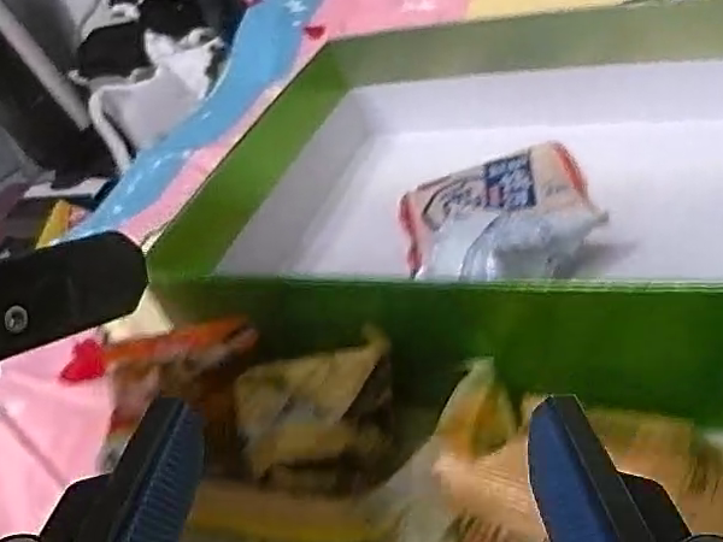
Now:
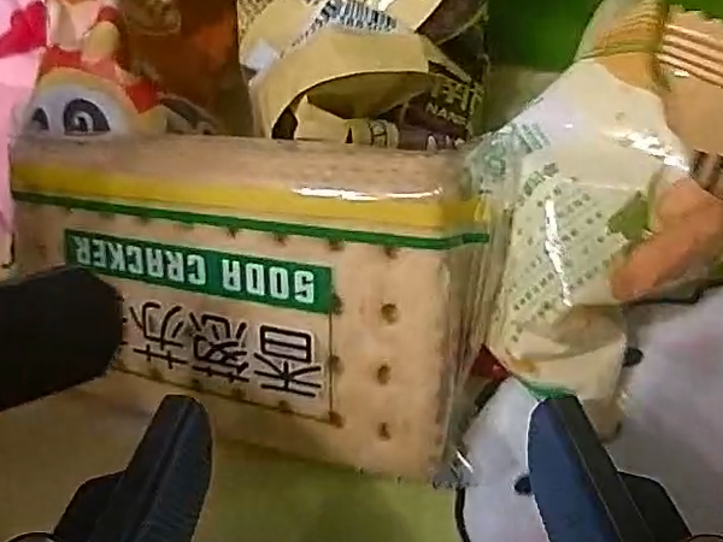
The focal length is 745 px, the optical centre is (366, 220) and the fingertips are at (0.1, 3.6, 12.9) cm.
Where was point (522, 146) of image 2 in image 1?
[400, 492]
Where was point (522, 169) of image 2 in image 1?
[401, 505]
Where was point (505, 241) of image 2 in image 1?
out of view
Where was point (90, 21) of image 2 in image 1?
[142, 395]
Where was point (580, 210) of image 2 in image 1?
[437, 524]
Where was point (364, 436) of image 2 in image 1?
out of view
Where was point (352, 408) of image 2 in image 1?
out of view
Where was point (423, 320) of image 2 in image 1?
out of view
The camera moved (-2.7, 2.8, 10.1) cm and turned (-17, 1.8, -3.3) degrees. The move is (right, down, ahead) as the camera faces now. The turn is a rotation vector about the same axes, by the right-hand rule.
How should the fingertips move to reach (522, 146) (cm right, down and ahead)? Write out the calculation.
In image 1: (400, 492)
Lens distortion: small
Corrected for the turn = (400, 492) rotated by (17, -1.8, 3.3) degrees = (366, 261)
Disparity in x = 366 − 522 = -156 px
Pixels from centre = 366 − 366 = 0 px
Depth = (focal length × move right − pixels from centre × move ahead) / disparity = (745 × (-2.7) − 0 × 10.1) / (-156) = (-2011.5 − 0) / (-156) = -2011.5 / (-156) = 12.9 cm
Right of the camera = (x − centre x) × depth / focal length = (522 − 366) × 12.9 / 745 = 2.7 cm
Down from the camera = (y − centre y) × depth / focal length = (146 − 220) × 12.9 / 745 = -1.3 cm
Offset = (right, down, depth) − fingertips = (2.7, -1.3, 12.9) − (0.1, 3.6, 12.9) = (2.6, -4.9, 0.0) cm
Would the fingertips close on that exact spot? no
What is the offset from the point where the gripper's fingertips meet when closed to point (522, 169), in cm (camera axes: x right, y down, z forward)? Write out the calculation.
In image 1: (401, 505)
Lens distortion: noticeable, but triangulation still works here
Corrected for the turn = (401, 505) rotated by (17, -1.8, 3.3) degrees = (367, 272)
Disparity in x = 367 − 522 = -155 px
Pixels from centre = 367 − 366 = 1 px
Depth = (focal length × move right − pixels from centre × move ahead) / disparity = (745 × (-2.7) − 1 × 10.1) / (-155) = (-2011.5 − 10.1) / (-155) = -2021.6 / (-155) = 13.0 cm
Right of the camera = (x − centre x) × depth / focal length = (522 − 366) × 13.0 / 745 = 2.7 cm
Down from the camera = (y − centre y) × depth / focal length = (169 − 220) × 13.0 / 745 = -0.9 cm
Offset = (right, down, depth) − fingertips = (2.7, -0.9, 13.0) − (0.1, 3.6, 12.9) = (2.6, -4.5, 0.1) cm
Would the fingertips close on that exact spot? no
